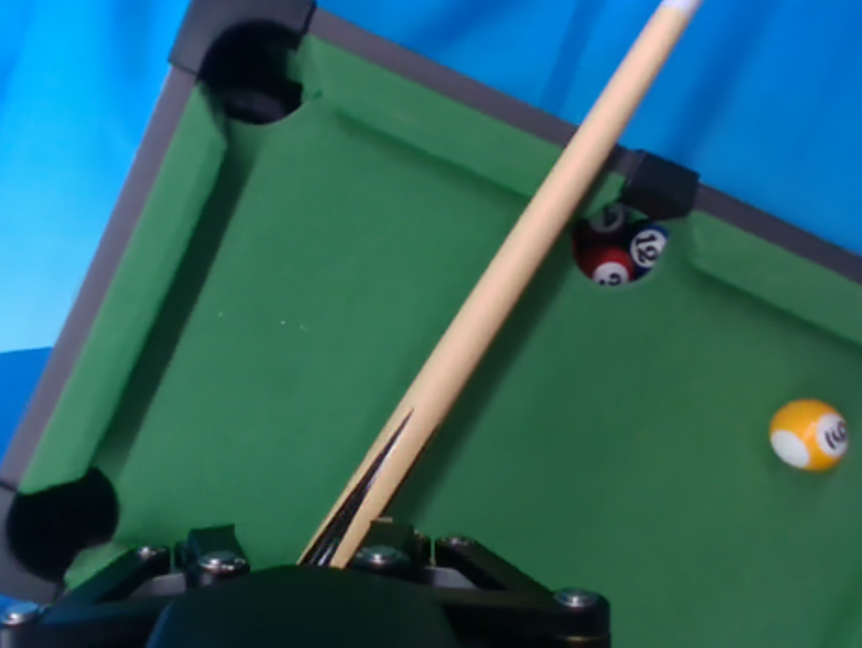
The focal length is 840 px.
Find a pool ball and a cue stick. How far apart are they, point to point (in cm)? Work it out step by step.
Pool ball: at (808, 434), depth ≈ 30.4 cm
Cue stick: at (515, 273), depth ≈ 28.7 cm
Difference across the image ≈ 12.3 cm
Depth difference = 30.4 - 28.7 = 1.7 cm
Distance = √(difference across the image² + depth difference²) = √(12.3² + 1.7²) = 12.4 cm
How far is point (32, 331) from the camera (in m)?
0.364
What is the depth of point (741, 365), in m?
0.322
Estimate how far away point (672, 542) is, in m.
0.330
